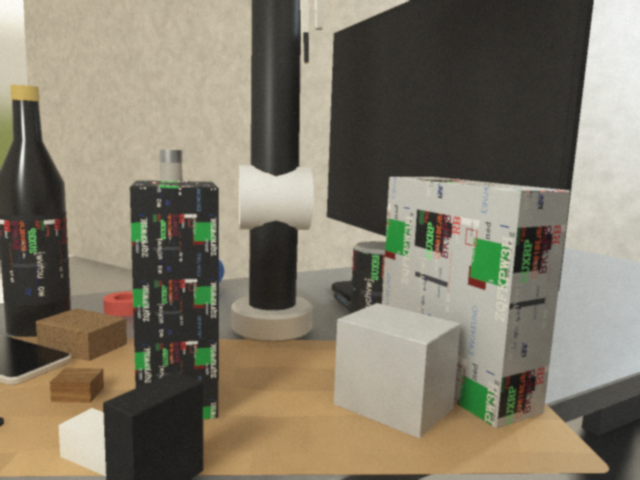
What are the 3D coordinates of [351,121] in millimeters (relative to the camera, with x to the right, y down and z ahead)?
(59, -222, 974)

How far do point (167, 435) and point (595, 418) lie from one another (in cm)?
202.0

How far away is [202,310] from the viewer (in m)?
0.443

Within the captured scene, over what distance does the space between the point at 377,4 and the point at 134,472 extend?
283.2 cm

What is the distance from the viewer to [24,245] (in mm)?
619

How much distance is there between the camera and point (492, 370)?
0.463 meters

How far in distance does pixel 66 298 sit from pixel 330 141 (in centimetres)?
59.5

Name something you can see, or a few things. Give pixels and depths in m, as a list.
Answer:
- block (77, 385): 0.480 m
- box (155, 431): 0.343 m

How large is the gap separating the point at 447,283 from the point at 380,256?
13.1 centimetres

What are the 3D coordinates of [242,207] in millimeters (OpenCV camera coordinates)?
(-93, -39, 623)

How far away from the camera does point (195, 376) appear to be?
1.481 feet

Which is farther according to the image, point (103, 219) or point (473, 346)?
point (103, 219)

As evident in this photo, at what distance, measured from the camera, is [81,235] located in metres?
4.513

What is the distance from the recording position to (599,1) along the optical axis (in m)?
2.212

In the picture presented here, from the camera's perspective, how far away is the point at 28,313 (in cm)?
63.4

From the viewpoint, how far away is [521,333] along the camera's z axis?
0.457 metres

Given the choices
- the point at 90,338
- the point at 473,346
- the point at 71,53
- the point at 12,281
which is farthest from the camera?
the point at 71,53
